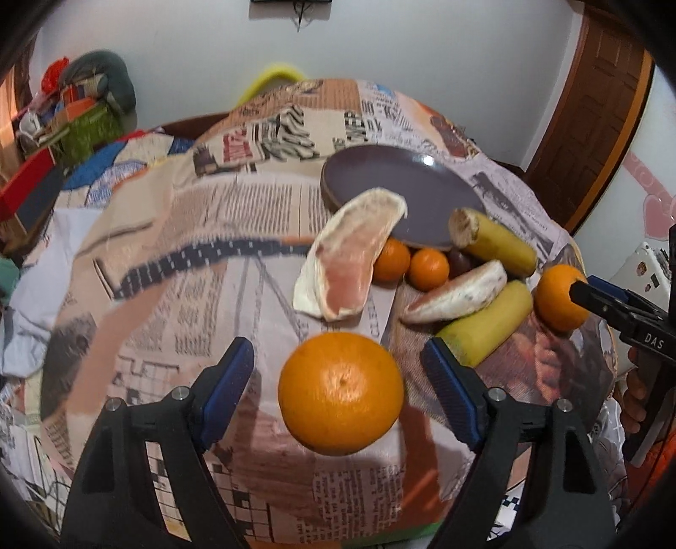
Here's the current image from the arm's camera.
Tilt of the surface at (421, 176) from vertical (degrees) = 76°
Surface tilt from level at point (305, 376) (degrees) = 32°
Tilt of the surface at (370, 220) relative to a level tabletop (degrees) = 18°
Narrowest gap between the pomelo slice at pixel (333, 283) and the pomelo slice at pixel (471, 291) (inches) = 1 in
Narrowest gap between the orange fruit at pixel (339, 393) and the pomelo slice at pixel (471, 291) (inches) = 2 in
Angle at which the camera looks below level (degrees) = 50°
